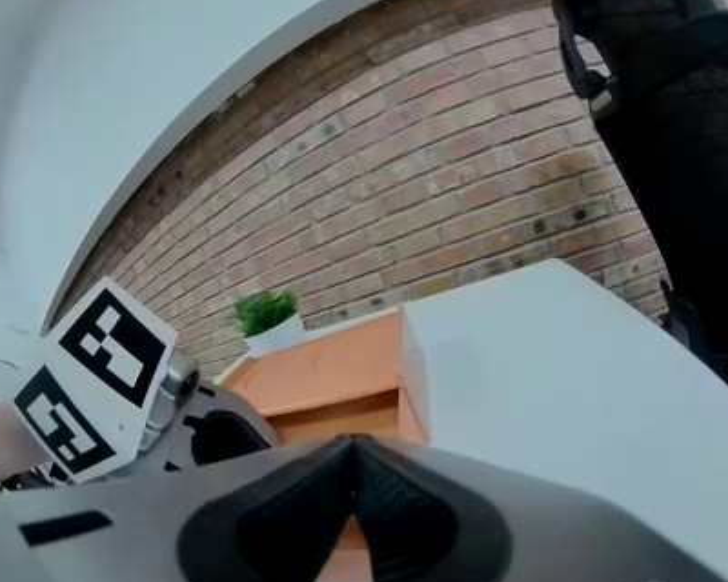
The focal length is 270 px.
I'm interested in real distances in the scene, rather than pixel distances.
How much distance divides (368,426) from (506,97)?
0.724 m

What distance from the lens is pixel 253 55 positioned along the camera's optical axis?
521 millimetres

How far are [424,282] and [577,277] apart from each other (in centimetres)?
38.2

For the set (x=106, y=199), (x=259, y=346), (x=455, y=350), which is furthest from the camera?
(x=106, y=199)

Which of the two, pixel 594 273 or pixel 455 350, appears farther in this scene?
pixel 594 273

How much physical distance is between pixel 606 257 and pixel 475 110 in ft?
1.593

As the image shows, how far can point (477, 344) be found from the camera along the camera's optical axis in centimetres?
34.5

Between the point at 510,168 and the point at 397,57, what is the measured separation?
382 millimetres

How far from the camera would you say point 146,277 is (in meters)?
1.014

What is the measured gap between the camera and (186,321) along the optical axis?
101.7 cm

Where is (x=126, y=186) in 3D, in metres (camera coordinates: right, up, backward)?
(-0.839, 0.380, -0.757)

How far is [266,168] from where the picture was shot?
0.727 metres

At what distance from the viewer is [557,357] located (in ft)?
0.823

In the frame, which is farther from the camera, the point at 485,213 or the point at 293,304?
the point at 485,213

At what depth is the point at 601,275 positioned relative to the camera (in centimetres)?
58.5

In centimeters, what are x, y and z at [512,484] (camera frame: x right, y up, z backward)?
(4.1, -5.3, -6.1)

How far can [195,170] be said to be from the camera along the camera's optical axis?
0.787 meters

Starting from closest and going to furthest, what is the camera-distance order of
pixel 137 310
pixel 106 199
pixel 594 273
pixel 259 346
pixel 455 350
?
pixel 137 310
pixel 455 350
pixel 259 346
pixel 594 273
pixel 106 199

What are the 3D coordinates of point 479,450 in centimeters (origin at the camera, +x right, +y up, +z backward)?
(9.5, -12.8, -19.5)

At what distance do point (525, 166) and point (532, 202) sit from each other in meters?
0.087

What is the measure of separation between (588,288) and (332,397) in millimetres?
382

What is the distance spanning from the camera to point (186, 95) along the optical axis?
0.570 meters

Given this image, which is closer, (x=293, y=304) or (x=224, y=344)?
(x=293, y=304)
